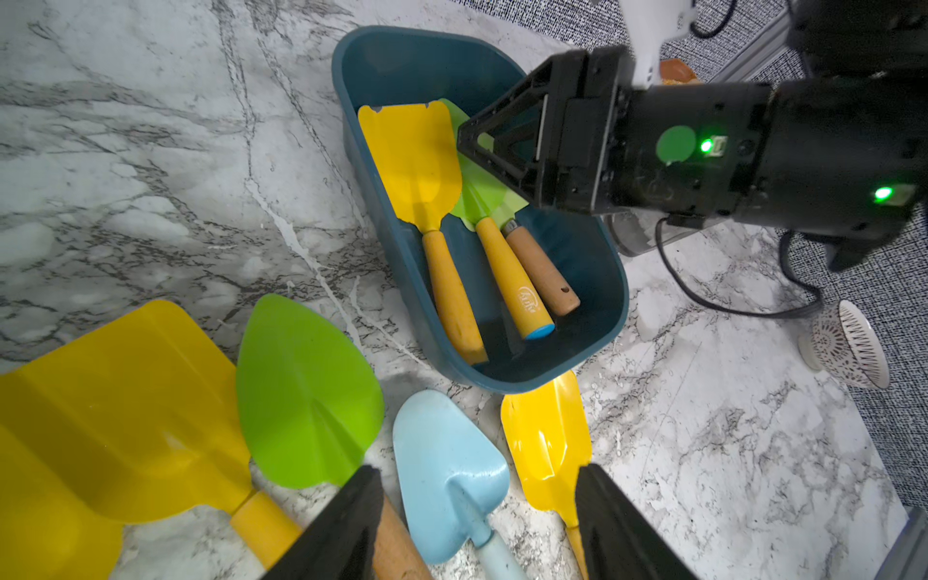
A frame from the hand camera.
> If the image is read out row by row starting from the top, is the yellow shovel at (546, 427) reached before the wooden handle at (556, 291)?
no
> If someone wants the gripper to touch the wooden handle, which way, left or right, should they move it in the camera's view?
right
